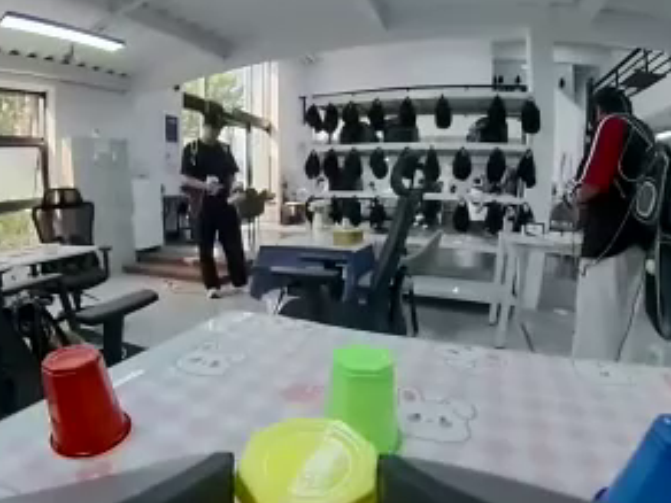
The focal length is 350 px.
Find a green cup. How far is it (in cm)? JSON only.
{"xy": [359, 387], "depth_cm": 24.0}
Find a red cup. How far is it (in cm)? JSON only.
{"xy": [90, 423], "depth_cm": 24.3}
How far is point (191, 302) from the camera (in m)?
3.307
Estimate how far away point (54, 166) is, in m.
3.878
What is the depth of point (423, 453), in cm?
25.6
